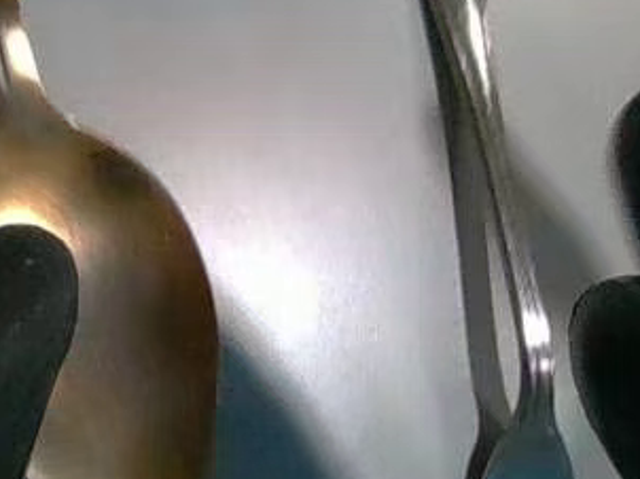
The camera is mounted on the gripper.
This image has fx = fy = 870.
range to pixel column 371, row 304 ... 0.162 m
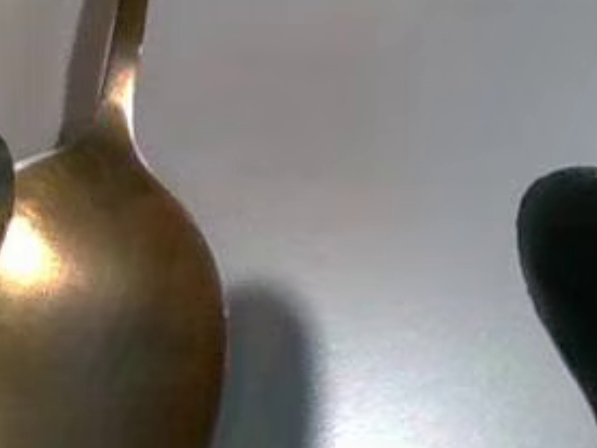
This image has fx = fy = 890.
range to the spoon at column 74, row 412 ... 0.113 m
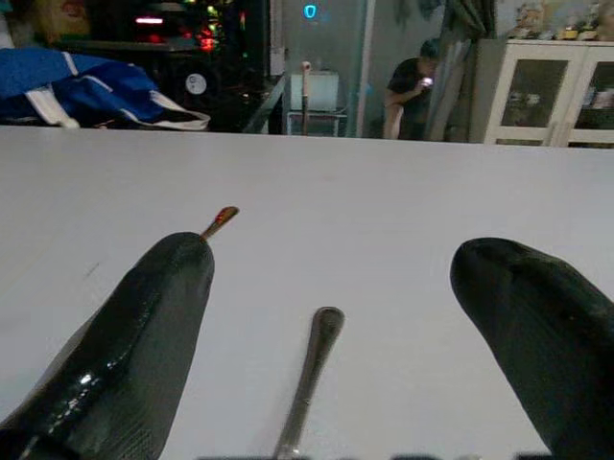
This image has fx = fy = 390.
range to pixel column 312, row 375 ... 0.220 m
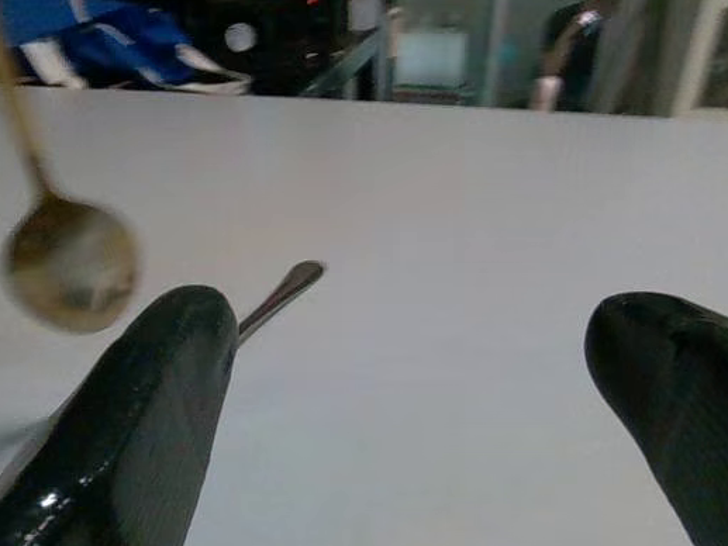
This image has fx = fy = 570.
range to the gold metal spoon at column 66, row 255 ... 0.201 m
